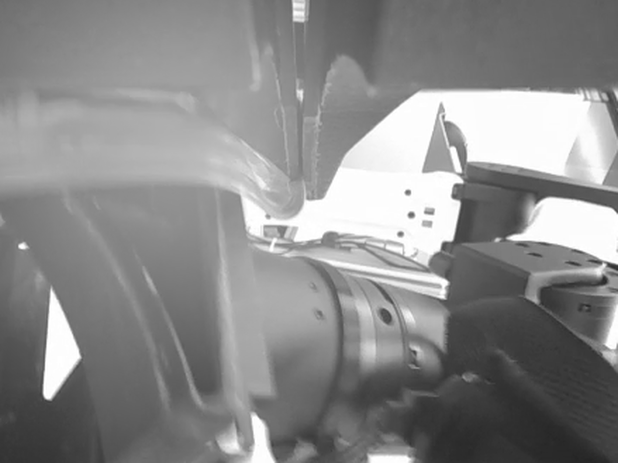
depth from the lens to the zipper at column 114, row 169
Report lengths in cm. roughly 9.1 cm
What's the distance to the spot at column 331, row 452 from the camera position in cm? roughly 15.7 cm
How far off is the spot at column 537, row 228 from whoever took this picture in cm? roughly 37.4 cm
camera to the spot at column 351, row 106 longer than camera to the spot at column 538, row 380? no
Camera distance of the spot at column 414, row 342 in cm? roughly 16.6 cm
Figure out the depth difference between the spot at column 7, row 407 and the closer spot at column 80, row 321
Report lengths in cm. roughly 6.0 cm
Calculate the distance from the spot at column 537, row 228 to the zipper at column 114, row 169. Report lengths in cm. roughly 33.8 cm
